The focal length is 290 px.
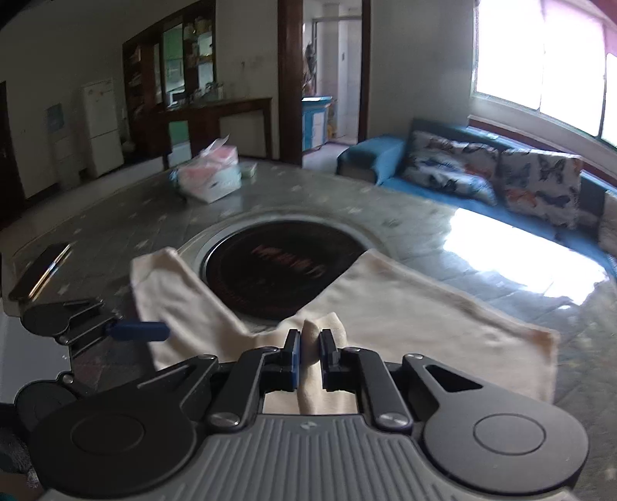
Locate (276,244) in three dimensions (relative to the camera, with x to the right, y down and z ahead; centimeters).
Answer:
(-4.8, -3.4, 41.3)

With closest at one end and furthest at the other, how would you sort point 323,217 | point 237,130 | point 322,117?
1. point 323,217
2. point 237,130
3. point 322,117

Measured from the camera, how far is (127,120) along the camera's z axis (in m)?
3.390

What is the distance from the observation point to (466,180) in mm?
1425

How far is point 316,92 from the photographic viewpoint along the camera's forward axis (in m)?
3.665

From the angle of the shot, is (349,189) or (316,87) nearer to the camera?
(349,189)

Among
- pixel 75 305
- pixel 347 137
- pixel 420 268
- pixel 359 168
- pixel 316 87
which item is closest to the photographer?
pixel 75 305

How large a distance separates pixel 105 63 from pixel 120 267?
15.345 feet

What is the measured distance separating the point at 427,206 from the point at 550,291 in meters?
0.294

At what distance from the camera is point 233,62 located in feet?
7.240

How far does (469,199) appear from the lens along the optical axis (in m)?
1.416

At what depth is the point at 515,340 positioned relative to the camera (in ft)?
0.805

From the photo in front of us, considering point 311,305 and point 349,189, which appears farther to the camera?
point 349,189

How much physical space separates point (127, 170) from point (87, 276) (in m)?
3.730

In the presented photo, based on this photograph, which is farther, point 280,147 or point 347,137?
point 347,137

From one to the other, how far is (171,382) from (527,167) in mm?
1978

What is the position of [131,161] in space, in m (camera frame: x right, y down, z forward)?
(-2.620, -1.564, 3.411)

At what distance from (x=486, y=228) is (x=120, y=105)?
191.75 inches

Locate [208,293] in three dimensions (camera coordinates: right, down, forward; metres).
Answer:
(-0.117, 0.030, 0.314)

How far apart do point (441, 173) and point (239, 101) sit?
1679 millimetres

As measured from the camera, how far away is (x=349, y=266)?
0.369 meters

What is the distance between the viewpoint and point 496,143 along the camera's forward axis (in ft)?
4.742

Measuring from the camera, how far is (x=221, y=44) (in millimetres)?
2138
